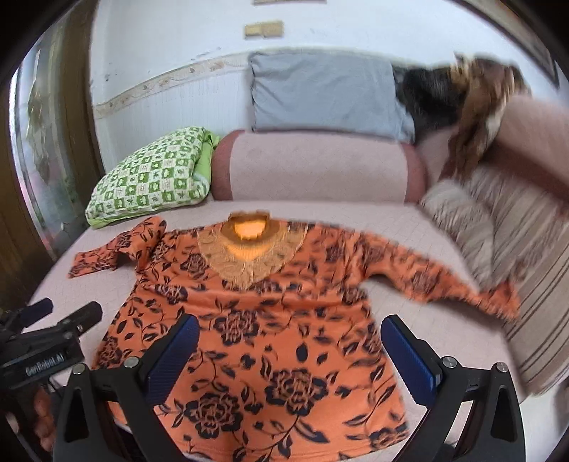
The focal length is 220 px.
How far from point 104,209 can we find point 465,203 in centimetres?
119.1

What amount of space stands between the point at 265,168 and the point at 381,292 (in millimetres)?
541

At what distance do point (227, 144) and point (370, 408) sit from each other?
0.867 m

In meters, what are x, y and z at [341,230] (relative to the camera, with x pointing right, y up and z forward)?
(0.130, 0.045, 0.528)

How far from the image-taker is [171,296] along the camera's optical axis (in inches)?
14.11

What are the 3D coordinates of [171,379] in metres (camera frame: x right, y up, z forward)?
(-0.051, -0.058, 0.073)

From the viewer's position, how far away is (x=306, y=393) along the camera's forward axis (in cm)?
23.9

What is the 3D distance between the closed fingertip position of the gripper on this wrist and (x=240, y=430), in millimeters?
207

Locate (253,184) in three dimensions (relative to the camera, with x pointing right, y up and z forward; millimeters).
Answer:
(-123, 219, 726)

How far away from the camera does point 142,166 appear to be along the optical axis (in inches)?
23.28

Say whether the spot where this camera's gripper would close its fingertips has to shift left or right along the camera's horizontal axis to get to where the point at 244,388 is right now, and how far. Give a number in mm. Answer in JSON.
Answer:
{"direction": "left", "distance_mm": 60}

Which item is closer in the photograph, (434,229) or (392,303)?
(392,303)

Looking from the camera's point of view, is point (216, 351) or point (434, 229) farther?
point (434, 229)

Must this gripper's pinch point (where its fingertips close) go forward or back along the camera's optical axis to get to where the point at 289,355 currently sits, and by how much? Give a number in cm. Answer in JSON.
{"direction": "forward", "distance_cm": 15.9}

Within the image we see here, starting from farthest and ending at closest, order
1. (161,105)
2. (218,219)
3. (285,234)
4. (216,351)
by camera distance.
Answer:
(161,105) > (218,219) > (285,234) > (216,351)

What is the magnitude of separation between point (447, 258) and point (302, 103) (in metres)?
0.710

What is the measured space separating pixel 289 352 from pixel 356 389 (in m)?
0.112

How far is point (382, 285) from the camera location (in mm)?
402

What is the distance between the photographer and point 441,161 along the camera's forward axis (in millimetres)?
638

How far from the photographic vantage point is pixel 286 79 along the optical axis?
65.1 cm

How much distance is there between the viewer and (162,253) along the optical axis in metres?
0.466

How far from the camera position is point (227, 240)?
0.517 m

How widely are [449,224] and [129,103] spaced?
156.8 centimetres

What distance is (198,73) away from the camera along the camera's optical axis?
2.329ft

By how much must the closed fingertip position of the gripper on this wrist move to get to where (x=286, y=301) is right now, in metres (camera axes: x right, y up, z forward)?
(-0.005, -0.048, 0.215)

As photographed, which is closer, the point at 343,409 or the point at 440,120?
the point at 343,409

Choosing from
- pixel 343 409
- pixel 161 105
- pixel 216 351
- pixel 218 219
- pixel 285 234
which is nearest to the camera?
pixel 343 409
